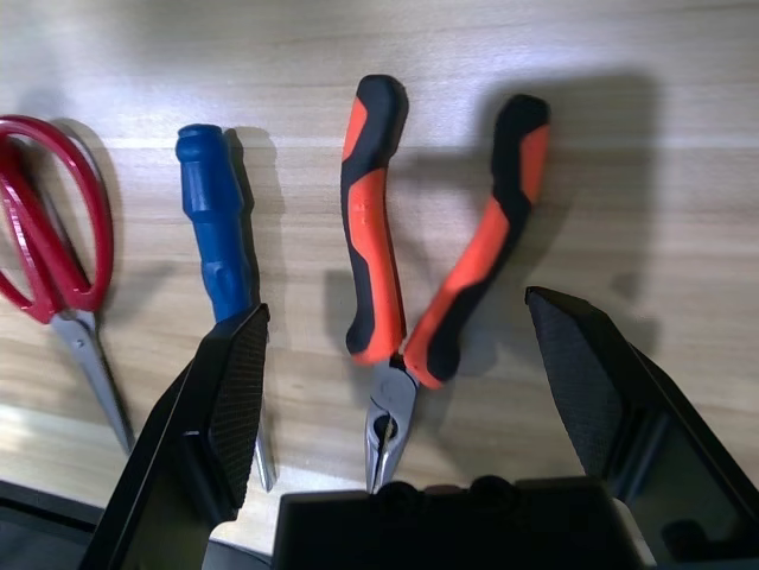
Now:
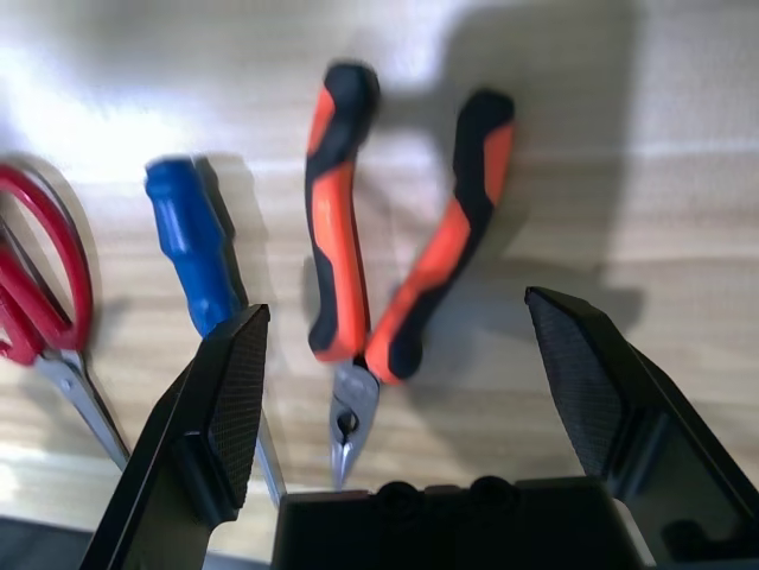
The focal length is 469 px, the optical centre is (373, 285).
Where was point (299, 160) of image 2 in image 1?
[321, 140]
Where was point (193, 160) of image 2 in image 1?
[223, 129]
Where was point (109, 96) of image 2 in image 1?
[153, 70]
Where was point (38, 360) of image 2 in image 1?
[55, 319]
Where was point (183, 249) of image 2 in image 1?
[203, 211]
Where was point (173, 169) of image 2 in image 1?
[203, 132]
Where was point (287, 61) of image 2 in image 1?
[317, 44]
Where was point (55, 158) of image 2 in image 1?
[97, 125]
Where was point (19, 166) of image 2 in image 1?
[63, 132]
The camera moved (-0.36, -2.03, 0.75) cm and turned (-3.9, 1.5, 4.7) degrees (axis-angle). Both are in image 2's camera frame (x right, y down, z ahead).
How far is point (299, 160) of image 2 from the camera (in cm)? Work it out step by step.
In image 1: (321, 140)
Lens distortion: small
Corrected for the turn = (321, 140) rotated by (3.9, -1.5, -4.7) degrees = (294, 109)
Disparity in y = 109 - 160 = -51 px
Pixels from centre = 109 - 285 = -176 px
Depth = (focal length * move down - pixels from centre * move ahead) / disparity = (469 * (-2.03) - (-176) * 0.75) / (-51) = (-952.07 - (-132)) / (-51) = -820.07 / (-51) = 16.1 cm
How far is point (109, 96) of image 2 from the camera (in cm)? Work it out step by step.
In image 1: (153, 70)
Lens distortion: small
Corrected for the turn = (153, 70) rotated by (3.9, -1.5, -4.7) degrees = (111, 47)
Disparity in y = 47 - 96 = -49 px
Pixels from centre = 47 - 285 = -238 px
Depth = (focal length * move down - pixels from centre * move ahead) / disparity = (469 * (-2.03) - (-238) * 0.75) / (-49) = (-952.07 - (-178.5)) / (-49) = -773.57 / (-49) = 15.8 cm
